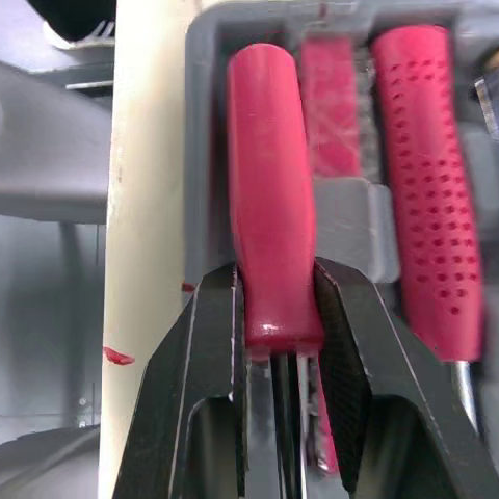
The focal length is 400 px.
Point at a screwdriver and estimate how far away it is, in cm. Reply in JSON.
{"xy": [270, 194], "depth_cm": 9.3}
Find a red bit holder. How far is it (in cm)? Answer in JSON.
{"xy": [441, 281], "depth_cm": 10.6}
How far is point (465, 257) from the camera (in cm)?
10.6
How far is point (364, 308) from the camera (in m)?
0.070
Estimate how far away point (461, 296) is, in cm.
10.5
